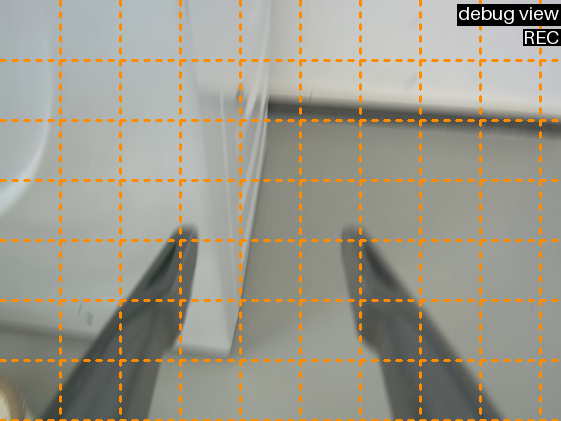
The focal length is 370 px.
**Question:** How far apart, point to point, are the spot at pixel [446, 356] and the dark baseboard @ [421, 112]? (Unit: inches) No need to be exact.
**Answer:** 34

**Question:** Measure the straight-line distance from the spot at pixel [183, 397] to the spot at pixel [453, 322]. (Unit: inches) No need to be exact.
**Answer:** 15

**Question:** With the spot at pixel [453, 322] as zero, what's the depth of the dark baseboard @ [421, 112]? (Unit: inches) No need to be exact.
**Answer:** 12

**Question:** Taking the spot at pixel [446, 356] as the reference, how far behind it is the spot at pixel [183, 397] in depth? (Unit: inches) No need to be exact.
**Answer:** 15

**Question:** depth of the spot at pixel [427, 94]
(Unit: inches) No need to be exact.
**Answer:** 32

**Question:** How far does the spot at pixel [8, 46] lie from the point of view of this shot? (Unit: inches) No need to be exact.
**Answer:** 8

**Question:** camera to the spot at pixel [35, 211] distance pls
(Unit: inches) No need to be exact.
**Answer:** 11

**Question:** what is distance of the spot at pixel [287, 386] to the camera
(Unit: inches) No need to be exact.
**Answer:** 18

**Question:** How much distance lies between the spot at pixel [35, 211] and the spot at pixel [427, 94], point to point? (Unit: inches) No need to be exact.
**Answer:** 31

